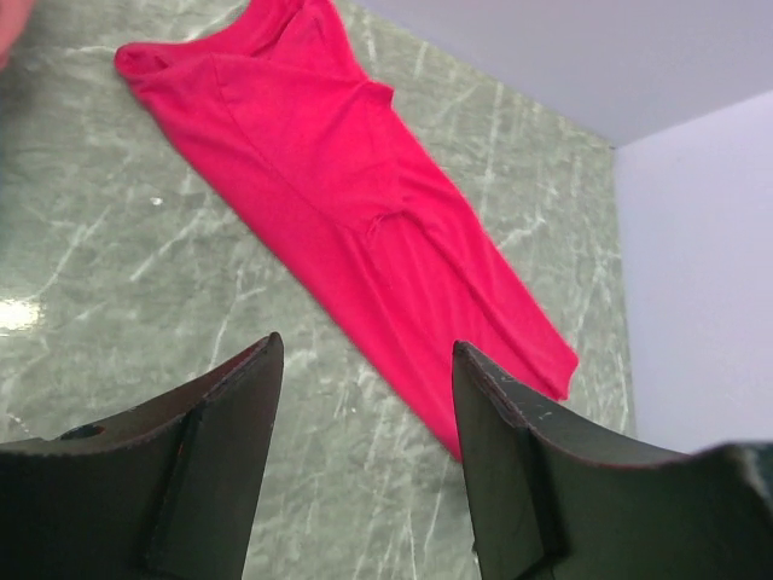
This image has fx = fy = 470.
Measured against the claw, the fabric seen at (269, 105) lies left.
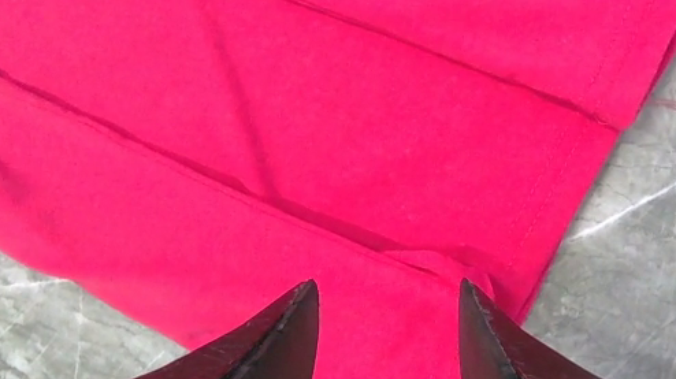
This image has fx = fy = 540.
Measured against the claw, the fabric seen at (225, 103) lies left.
